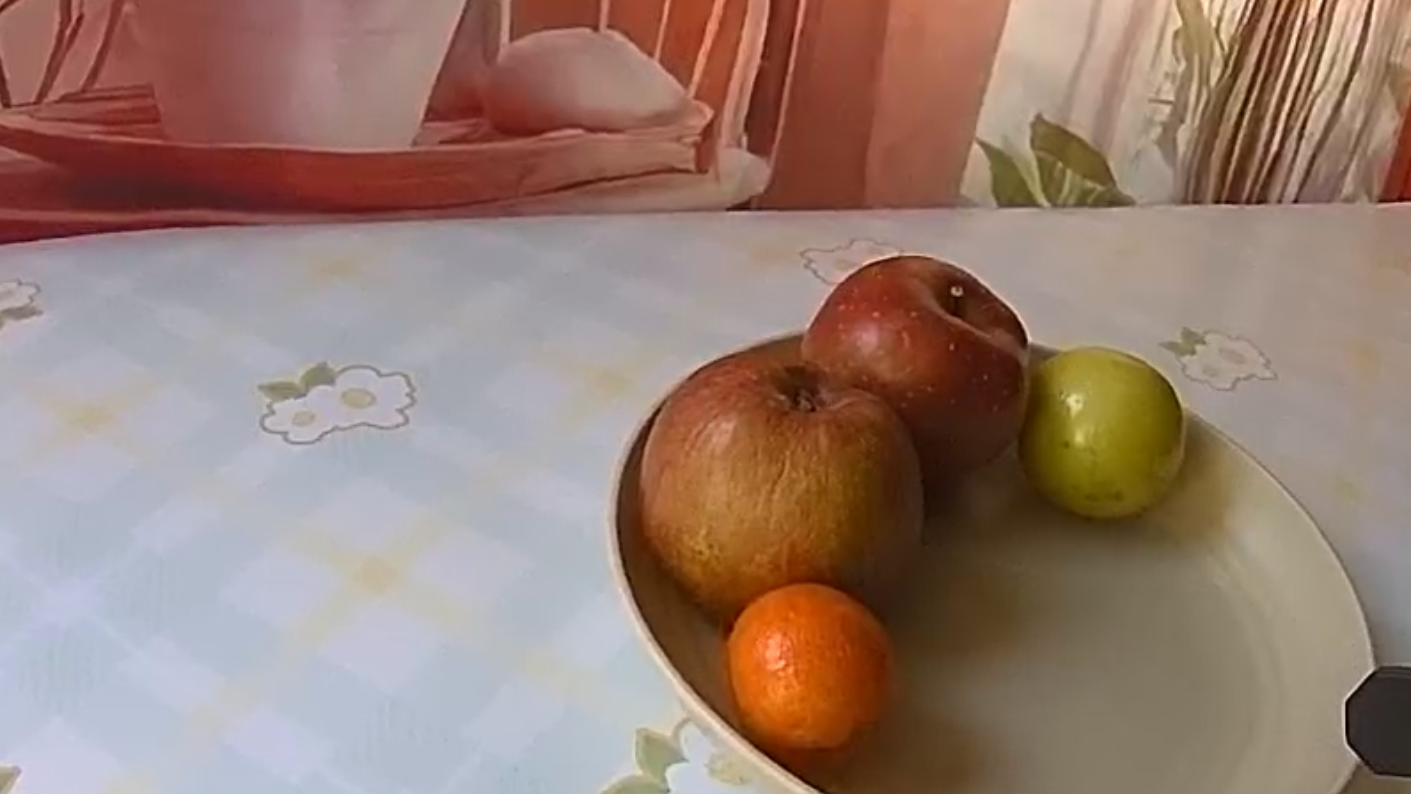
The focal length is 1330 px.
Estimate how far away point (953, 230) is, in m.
0.496
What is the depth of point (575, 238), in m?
0.462
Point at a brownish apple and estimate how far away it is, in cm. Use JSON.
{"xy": [781, 482], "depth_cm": 27.8}
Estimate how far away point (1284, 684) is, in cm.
29.9
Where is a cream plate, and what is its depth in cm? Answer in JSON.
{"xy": [1142, 748], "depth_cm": 28.9}
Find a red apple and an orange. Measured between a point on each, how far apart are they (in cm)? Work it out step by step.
Red apple: pixel (920, 361), depth: about 31.1 cm
Orange: pixel (808, 668), depth: about 25.7 cm
Offset in the image plane: about 7.8 cm
Depth offset = 31.1 - 25.7 = 5.4 cm
Distance = sqrt(offset in the image plane^2 + depth offset^2) = sqrt(7.8^2 + 5.4^2) = 9.5 cm
